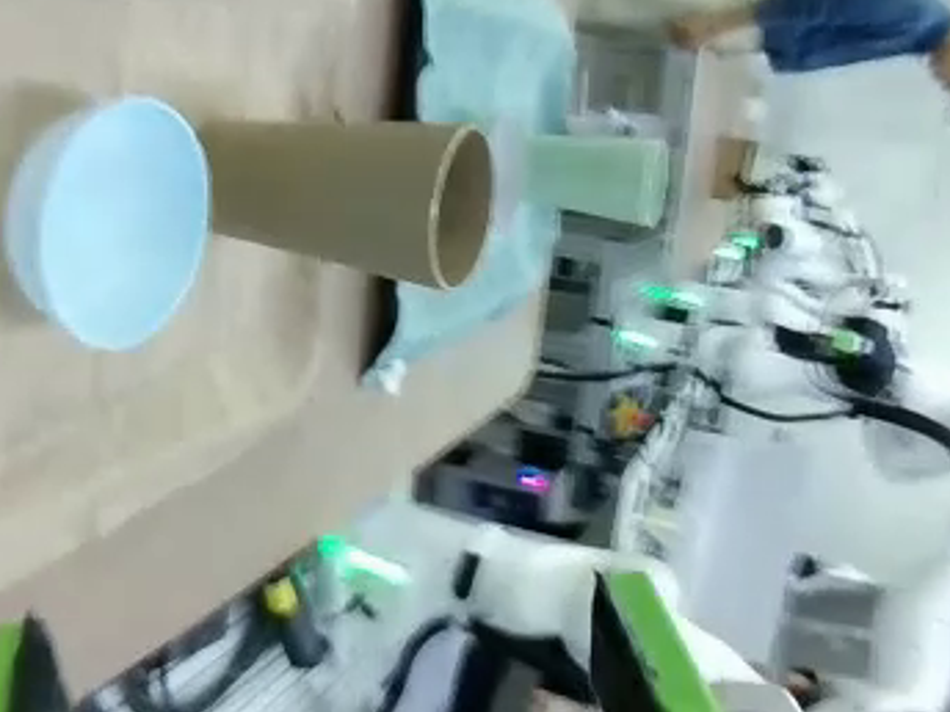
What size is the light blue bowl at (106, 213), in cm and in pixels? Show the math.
Physical size ≈ 11.0 cm
Opposite edges: (107, 103), (107, 349)
Size in the image = 349 − 103 = 246 px
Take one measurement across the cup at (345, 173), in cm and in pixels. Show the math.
Physical size ≈ 7.0 cm
Opposite edges: (345, 125), (345, 263)
Size in the image = 263 − 125 = 138 px
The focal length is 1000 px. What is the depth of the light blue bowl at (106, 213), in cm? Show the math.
Distance from the camera = focal length × physical size / size in the image = 1000 × 11.0 / 246 = 44.7 cm
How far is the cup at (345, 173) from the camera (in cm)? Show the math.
Distance from the camera = focal length × physical size / size in the image = 1000 × 7.0 / 138 = 50.7 cm
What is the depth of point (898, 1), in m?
2.261
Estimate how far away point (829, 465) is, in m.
4.226
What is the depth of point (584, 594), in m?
1.063
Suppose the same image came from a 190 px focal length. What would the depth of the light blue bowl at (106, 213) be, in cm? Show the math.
Distance from the camera = focal length × physical size / size in the image = 190 × 11.0 / 246 = 8.5 cm
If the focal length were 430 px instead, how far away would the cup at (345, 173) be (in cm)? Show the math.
Distance from the camera = focal length × physical size / size in the image = 430 × 7.0 / 138 = 21.8 cm
